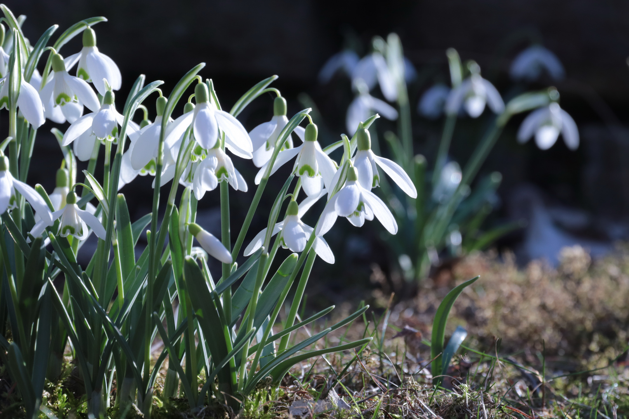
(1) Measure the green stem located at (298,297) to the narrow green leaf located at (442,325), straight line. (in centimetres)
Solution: About 7.9 cm.
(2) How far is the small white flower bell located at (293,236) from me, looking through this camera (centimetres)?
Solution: About 25.2 cm.
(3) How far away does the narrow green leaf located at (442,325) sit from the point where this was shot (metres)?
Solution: About 0.318 m.
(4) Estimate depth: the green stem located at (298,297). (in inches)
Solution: About 10.8 in.
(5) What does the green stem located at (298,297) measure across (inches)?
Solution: About 0.1 in.
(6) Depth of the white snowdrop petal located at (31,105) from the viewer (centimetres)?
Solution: About 24.5 cm.
